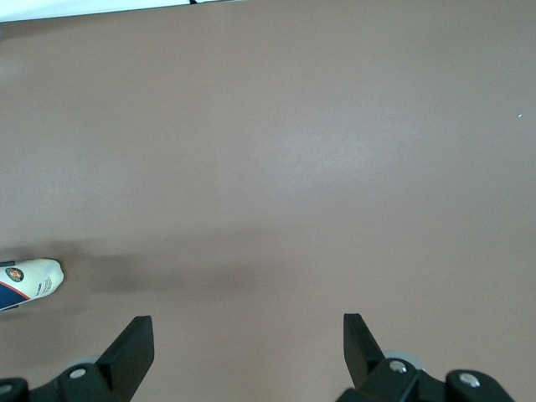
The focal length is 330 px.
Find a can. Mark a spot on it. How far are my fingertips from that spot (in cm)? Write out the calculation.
Where the fingertips would meet: pixel (248, 320), depth ~ 16.4 cm
Can: pixel (29, 281), depth ~ 54.3 cm
Ahead = object depth - fingertip depth = 54.3 - 16.4 = 37.9 cm
Right of the fingertips ~ -39.6 cm
Down from the fingertips ~ 7.5 cm
Distance = sqrt(ahead**2 + right**2 + down**2) = sqrt(37.9**2 + (-39.6)**2 + 7.5**2) = 55.3 cm
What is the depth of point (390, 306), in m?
0.636
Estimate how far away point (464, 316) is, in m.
0.633
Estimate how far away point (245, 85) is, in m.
0.622
